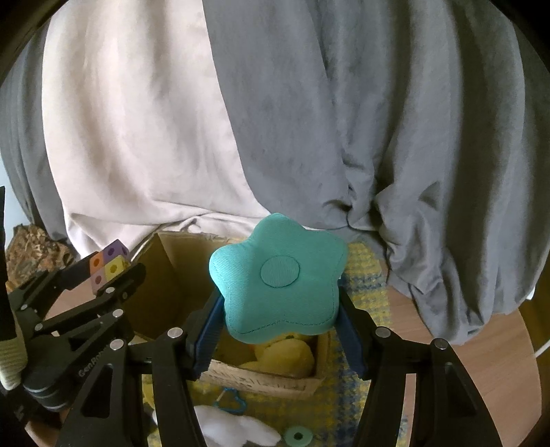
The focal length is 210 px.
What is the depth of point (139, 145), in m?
0.272
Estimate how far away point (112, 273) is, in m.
0.128
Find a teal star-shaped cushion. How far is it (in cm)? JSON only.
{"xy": [275, 280], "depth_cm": 10.4}
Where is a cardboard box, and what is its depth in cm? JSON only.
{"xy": [178, 284], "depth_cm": 32.1}
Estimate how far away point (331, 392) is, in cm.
22.1
